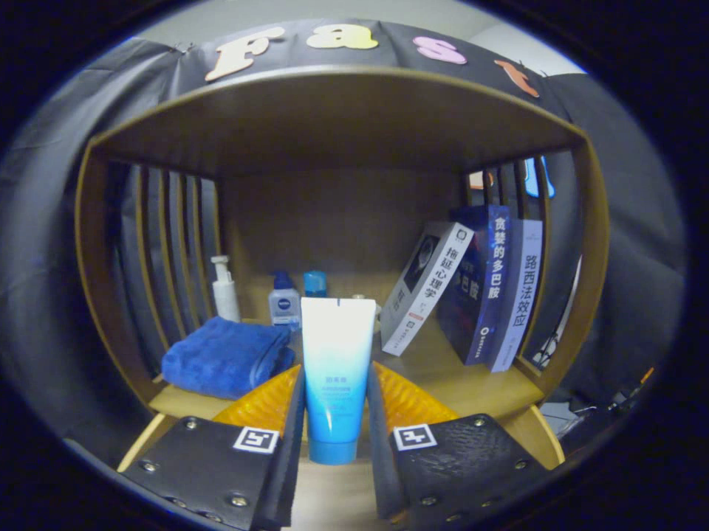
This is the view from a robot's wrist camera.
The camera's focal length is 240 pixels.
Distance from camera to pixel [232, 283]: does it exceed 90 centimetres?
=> No
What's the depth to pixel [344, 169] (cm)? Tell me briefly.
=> 46.0 centimetres, roughly.
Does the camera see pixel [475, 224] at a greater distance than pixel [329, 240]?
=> No
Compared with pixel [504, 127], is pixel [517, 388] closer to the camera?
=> No
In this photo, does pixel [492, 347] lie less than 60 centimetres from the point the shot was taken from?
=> Yes
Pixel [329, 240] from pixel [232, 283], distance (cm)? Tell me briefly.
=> Around 21.4 centimetres.
